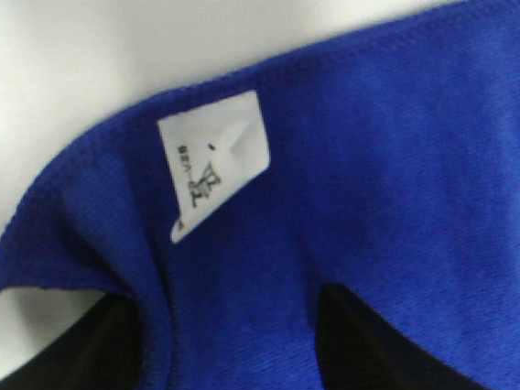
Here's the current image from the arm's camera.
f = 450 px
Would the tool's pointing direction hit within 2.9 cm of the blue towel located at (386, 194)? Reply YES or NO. NO
